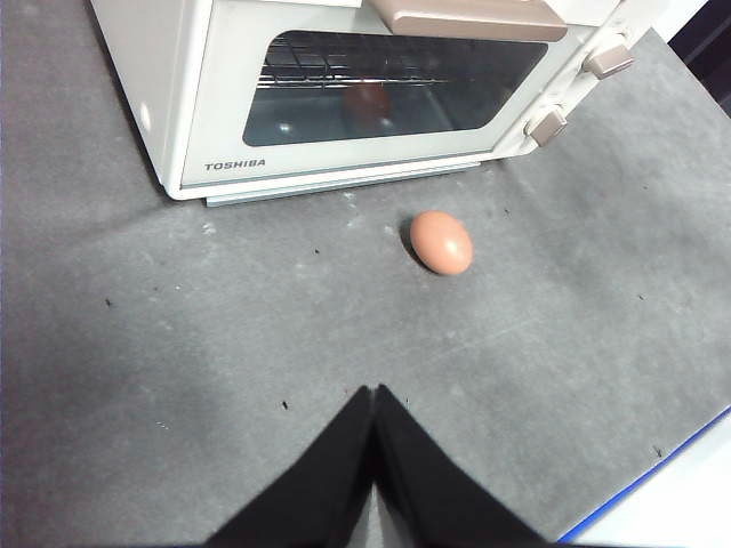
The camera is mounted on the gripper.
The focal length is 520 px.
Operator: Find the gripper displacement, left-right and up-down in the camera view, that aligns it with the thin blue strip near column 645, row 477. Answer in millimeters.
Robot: right by 217 millimeters and down by 228 millimeters
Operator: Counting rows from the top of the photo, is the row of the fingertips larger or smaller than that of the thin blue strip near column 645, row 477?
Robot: smaller
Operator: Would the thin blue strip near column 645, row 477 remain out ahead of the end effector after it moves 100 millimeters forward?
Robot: yes
